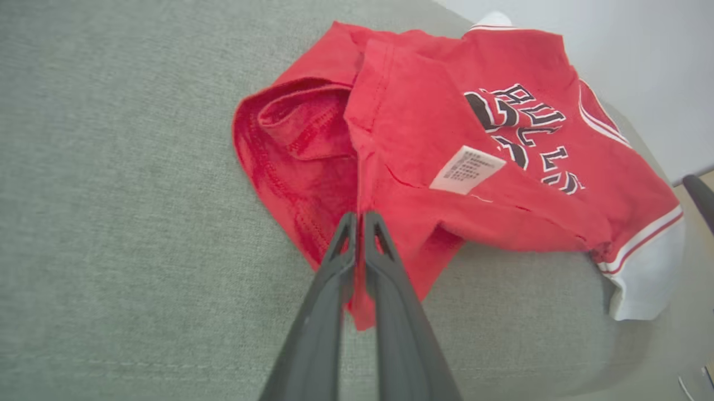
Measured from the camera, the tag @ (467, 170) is 0.147 m away.
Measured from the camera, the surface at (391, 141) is 0.159 m away.
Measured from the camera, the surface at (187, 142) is 0.145 m away.
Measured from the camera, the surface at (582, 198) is 0.245 m away.
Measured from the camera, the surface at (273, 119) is 0.148 m away.
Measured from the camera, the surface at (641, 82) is 0.666 m away.
